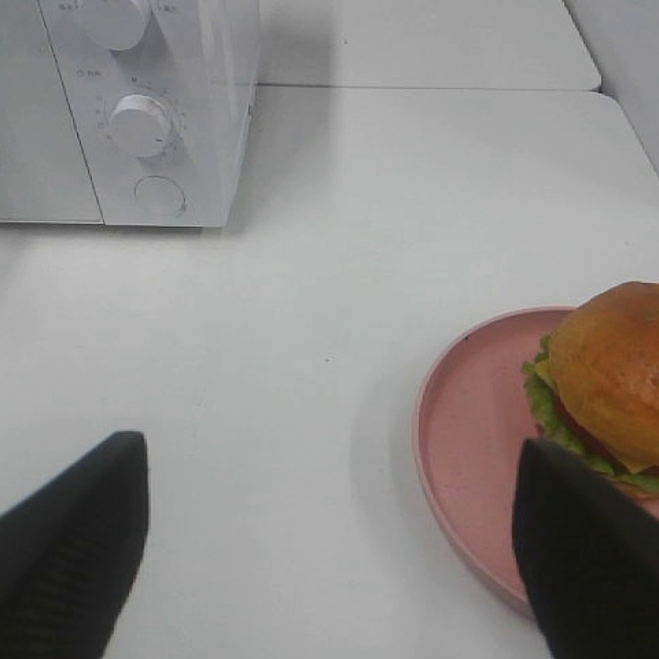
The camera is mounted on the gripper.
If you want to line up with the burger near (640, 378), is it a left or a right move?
Should be right.
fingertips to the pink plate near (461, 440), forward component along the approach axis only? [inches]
Around 9.2 in to go.
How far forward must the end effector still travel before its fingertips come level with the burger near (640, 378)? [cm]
Roughly 18.4 cm.
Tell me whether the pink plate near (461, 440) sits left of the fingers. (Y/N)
N
